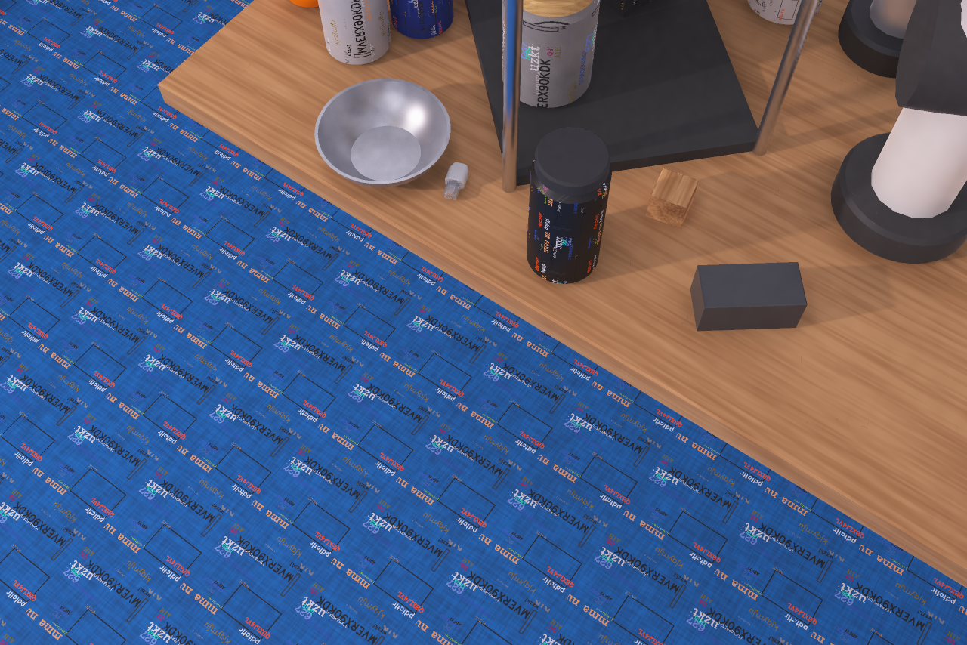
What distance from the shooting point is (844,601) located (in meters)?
1.61

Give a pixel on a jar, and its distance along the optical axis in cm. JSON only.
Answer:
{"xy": [567, 204], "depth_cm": 80.1}

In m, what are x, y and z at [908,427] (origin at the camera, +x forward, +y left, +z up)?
(0.838, -0.337, -0.083)

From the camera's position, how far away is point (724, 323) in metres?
0.87

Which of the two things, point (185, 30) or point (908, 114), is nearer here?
point (908, 114)

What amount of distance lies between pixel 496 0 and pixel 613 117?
187 millimetres

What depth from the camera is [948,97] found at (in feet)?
2.49

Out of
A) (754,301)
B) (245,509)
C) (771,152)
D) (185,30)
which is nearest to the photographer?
(754,301)

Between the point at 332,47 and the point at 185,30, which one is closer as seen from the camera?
the point at 332,47

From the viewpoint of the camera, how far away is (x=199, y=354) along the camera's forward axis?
183.1 cm

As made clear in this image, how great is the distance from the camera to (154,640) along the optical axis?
1.59 metres

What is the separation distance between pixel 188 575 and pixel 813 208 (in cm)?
113.5

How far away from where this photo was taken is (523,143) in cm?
96.6

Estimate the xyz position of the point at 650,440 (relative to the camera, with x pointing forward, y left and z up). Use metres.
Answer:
(1.746, -0.276, -0.195)

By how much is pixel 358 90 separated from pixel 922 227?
0.51m

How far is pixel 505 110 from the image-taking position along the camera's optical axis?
33.95 inches

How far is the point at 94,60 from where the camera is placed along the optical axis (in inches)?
85.70

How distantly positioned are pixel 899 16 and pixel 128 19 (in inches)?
68.06
